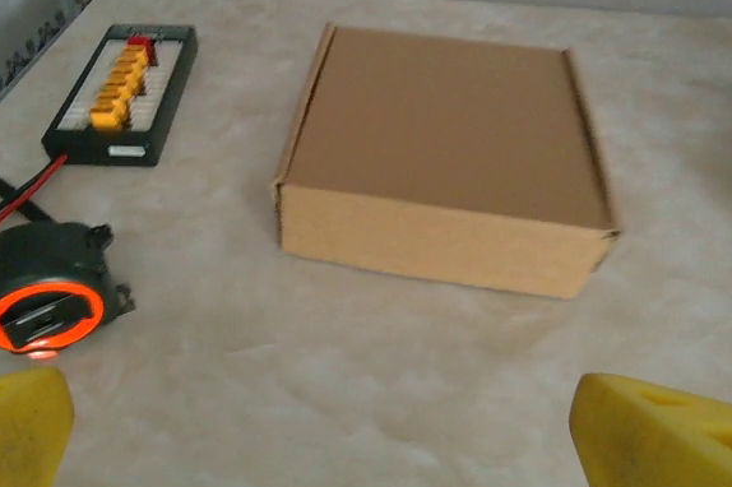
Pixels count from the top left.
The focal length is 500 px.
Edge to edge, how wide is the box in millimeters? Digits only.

150

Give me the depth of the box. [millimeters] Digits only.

239

